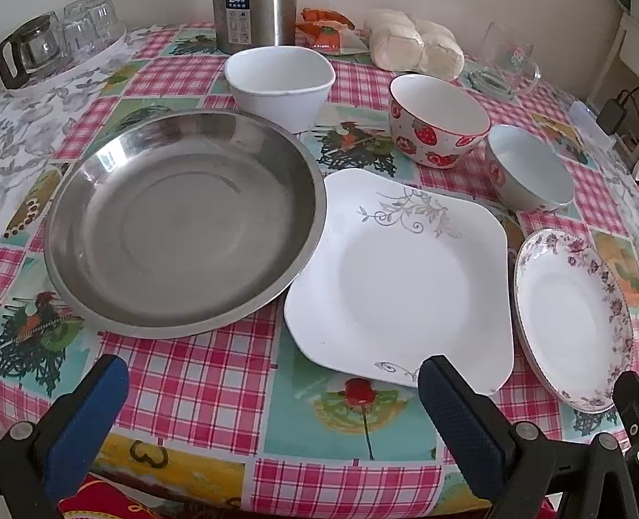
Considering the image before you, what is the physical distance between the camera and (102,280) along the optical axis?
22.9cm

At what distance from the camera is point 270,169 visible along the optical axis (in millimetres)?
304

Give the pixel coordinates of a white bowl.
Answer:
(280,86)

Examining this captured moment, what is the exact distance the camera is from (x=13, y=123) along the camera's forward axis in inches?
13.06

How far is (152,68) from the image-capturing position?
403 mm

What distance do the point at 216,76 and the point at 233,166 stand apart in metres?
0.188

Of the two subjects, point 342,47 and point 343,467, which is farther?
point 342,47

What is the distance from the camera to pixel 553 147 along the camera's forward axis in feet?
1.355

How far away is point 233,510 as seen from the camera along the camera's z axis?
177mm

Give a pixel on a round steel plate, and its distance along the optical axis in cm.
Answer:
[184, 222], 26.9 cm

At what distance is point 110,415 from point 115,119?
1.272 feet

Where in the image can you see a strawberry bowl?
[438, 119]

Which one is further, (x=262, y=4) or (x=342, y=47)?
(x=342, y=47)

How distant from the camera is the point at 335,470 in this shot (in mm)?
183

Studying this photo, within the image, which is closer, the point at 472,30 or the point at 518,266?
the point at 518,266

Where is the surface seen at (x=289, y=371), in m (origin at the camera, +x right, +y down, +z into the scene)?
(-0.018, 0.073, 0.215)

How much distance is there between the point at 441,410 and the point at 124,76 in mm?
538

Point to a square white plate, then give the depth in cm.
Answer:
[402, 273], 26.2 cm

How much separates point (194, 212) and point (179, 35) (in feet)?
1.414

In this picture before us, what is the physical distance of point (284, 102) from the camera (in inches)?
11.60

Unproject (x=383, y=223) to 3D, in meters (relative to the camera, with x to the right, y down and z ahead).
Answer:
(0.054, -0.030, 0.283)
